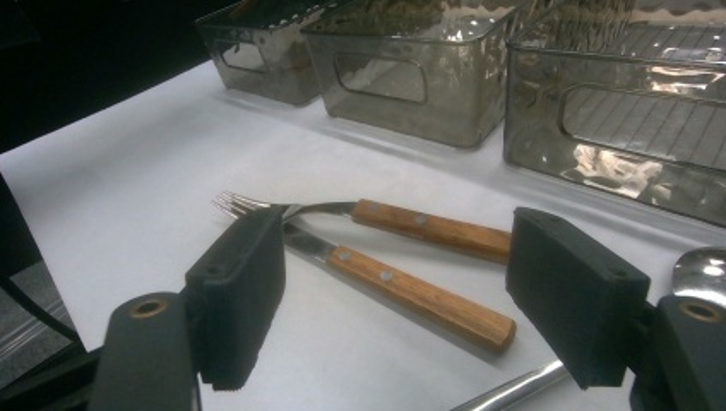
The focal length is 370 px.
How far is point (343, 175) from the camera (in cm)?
27.1
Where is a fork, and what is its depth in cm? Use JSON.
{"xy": [482, 242], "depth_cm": 18.3}
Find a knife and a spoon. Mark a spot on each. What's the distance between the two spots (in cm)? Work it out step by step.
Knife: at (468, 319), depth: about 15.7 cm
Spoon: at (699, 269), depth: about 16.3 cm
Difference across the image: about 10.6 cm
Depth difference = 16.3 - 15.7 = 0.6 cm
Total distance = sqrt(difference across the image^2 + depth difference^2) = sqrt(10.6^2 + 0.6^2) = 10.6 cm
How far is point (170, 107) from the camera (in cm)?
43.7
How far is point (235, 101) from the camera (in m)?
0.41
